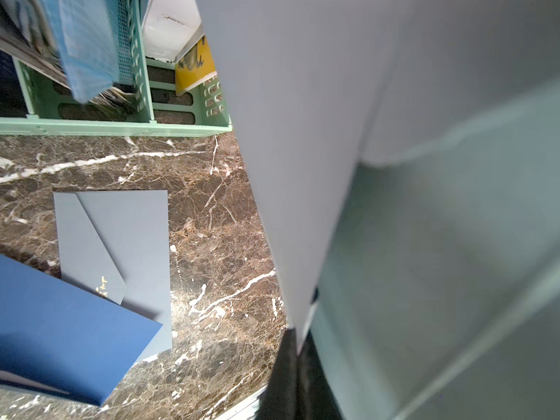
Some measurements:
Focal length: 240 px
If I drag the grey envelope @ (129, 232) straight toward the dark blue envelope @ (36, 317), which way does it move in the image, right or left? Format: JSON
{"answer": "left"}
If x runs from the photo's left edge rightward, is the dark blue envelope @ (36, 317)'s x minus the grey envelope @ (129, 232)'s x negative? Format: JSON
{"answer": "yes"}
